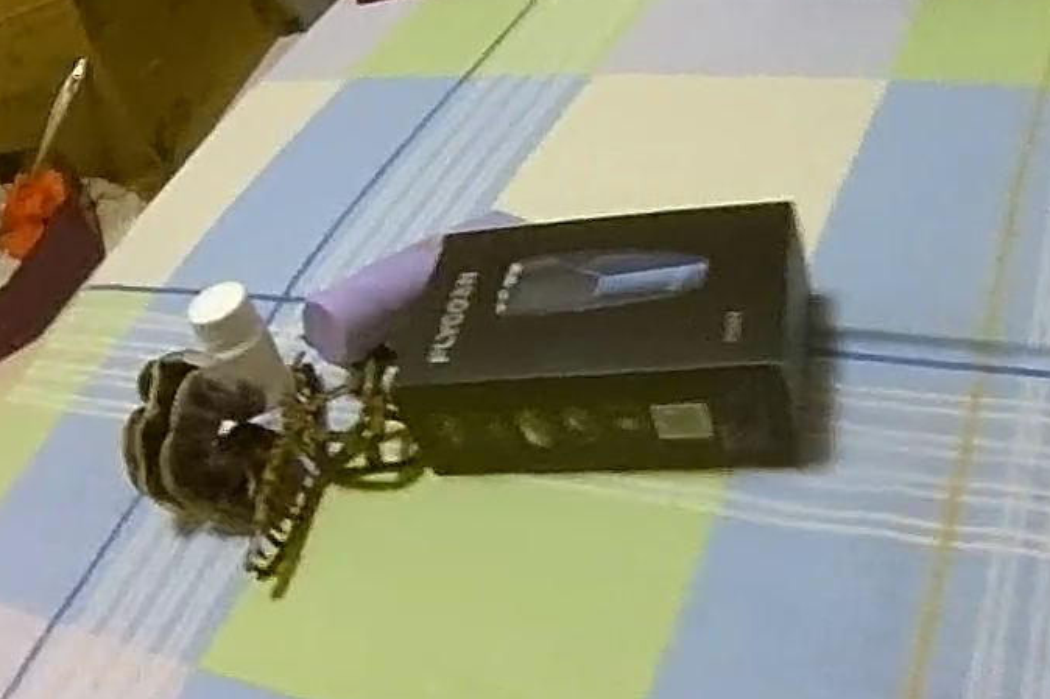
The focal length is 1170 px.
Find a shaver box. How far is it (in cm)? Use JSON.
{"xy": [645, 341], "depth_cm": 34.7}
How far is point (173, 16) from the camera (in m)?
1.22
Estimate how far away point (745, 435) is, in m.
0.35
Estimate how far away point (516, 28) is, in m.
0.59
